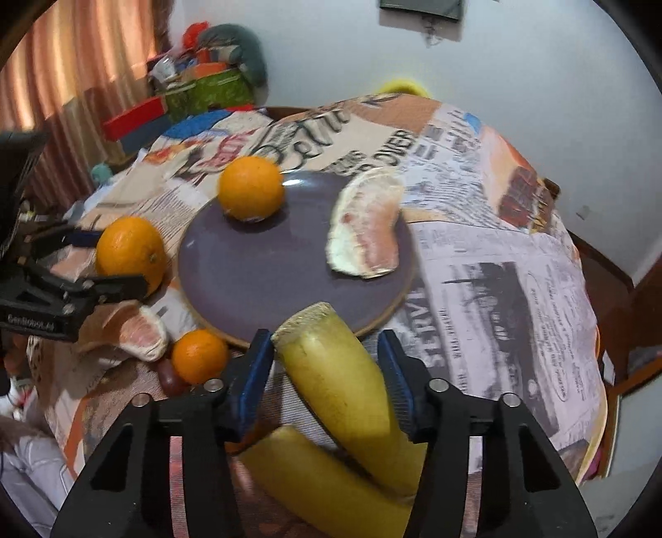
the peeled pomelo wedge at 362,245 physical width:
2 inches
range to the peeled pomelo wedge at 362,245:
7 inches
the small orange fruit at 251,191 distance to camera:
8 inches
